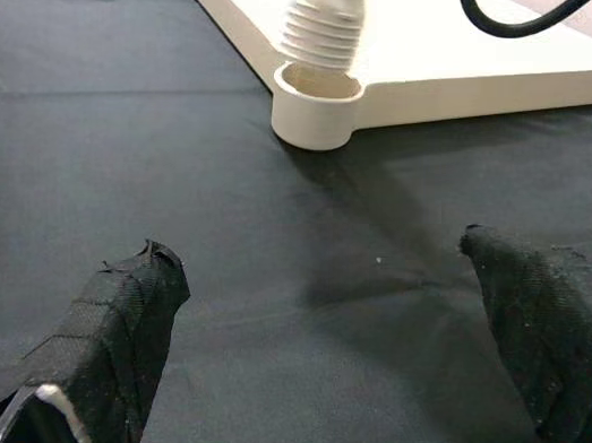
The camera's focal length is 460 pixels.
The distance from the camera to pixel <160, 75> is 32 centimeters.
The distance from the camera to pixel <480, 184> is 27 centimeters.
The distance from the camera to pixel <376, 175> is 27 centimeters.
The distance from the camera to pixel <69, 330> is 7 centimeters.
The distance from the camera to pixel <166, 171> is 24 centimeters.
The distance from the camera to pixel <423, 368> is 17 centimeters.
